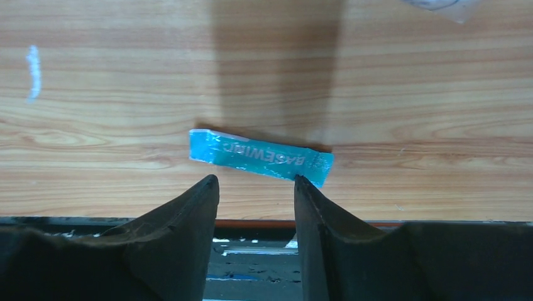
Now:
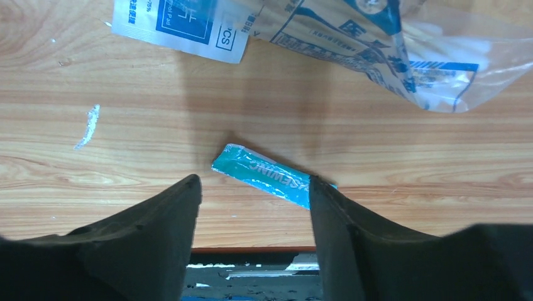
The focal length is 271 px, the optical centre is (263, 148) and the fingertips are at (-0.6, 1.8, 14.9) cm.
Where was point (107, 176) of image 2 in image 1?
[70, 135]
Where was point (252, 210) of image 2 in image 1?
[235, 175]
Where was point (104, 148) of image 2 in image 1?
[56, 100]
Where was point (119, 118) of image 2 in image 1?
[60, 62]
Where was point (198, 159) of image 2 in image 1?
[158, 112]
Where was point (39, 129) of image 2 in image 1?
out of view
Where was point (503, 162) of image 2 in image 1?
out of view
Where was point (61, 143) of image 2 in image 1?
[12, 96]
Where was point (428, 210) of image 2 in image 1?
[452, 176]
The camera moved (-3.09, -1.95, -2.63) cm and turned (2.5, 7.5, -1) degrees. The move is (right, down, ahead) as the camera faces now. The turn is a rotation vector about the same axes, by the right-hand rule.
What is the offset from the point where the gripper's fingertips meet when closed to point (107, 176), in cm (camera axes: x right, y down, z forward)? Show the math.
Match in image 1: (70, 135)
Lens distortion: small
With the camera's turn undone = (70, 135) rotated by (-2.5, -7.5, 1) degrees = (11, 142)
Shift in x = 11 - 107 = -96 px
Pixels from centre = 11 - 263 = -252 px
Depth = (focal length × move right - pixels from centre × move ahead) / shift = (271 × (-3.09) - (-252) × (-2.63)) / (-96) = (-837.39 - 662.76) / (-96) = -1500.15 / (-96) = 15.6 cm
Right of the camera = (x - centre x) × depth / focal length = (107 - 263) × 15.6 / 271 = -9.0 cm
Down from the camera = (y - centre y) × depth / focal length = (176 - 148) × 15.6 / 271 = 1.6 cm
From the fingertips = (right, down, depth) - fingertips = (-9.0, 1.6, 15.6) - (-0.6, 1.8, 14.9) = (-8.4, -0.2, 0.7) cm
Between the fingers? no
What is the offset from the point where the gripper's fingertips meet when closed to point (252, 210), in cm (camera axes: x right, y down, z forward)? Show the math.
Match in image 1: (235, 175)
Lens distortion: small
With the camera's turn undone = (235, 175) rotated by (-2.5, -7.5, 1) degrees = (198, 187)
Shift in x = 198 - 252 = -54 px
Pixels from centre = 198 - 263 = -65 px
Depth = (focal length × move right - pixels from centre × move ahead) / shift = (271 × (-3.09) - (-65) × (-2.63)) / (-54) = (-837.39 - 170.95) / (-54) = -1008.34 / (-54) = 18.7 cm
Right of the camera = (x - centre x) × depth / focal length = (252 - 263) × 18.7 / 271 = -0.8 cm
Down from the camera = (y - centre y) × depth / focal length = (210 - 148) × 18.7 / 271 = 4.3 cm
From the fingertips = (right, down, depth) - fingertips = (-0.8, 4.3, 18.7) - (-0.6, 1.8, 14.9) = (-0.2, 2.5, 3.8) cm
Between the fingers? no
